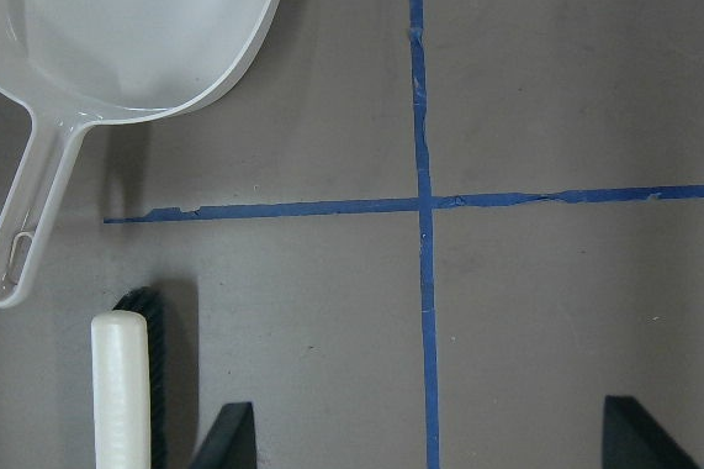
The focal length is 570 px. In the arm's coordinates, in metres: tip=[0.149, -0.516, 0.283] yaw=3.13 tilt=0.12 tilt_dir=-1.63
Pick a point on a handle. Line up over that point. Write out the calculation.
Handle: pixel (22, 233)
Spot straight below the gripper: (397, 283)
Error right in the image ≈ -0.242 m
Error up in the image ≈ 0.048 m
Image right, in the arm's axes = (cos(yaw), sin(yaw)) = (cos(3.13), sin(3.13)) = (-1.000, 0.012)
Image up, in the arm's axes = (-sin(yaw), cos(yaw)) = (-0.012, -1.000)
Move = error right · image right + error up · image up = -0.242 · (-1.000, 0.012) + 0.048 · (-0.012, -1.000) = (0.241, -0.051) m
New position = tip + move = (0.149, -0.516) + (0.241, -0.051) = (0.390, -0.567) m
Distance to move = √(0.241² + (-0.051)²) = 0.246 m
Lined up before the move (within 0.02 m)? 0.246 ≥ 0.02, so no
